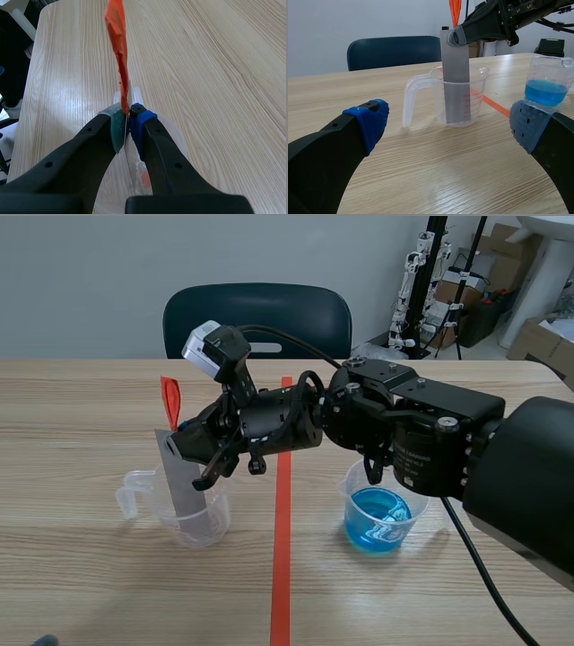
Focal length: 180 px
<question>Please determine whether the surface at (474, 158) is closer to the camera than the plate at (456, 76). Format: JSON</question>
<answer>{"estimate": true}</answer>
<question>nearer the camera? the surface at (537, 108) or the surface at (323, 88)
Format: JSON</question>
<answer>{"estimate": "surface at (537, 108)"}</answer>
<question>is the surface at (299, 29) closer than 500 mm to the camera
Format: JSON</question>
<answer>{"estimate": false}</answer>
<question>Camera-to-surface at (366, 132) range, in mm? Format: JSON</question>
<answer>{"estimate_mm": 97}</answer>
